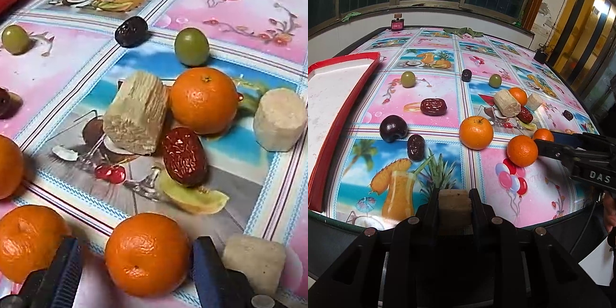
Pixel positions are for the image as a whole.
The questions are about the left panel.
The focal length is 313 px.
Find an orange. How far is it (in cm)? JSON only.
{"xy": [145, 256], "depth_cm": 10.8}
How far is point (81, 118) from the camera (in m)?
0.191
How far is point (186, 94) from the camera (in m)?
0.155
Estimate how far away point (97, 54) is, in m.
0.227
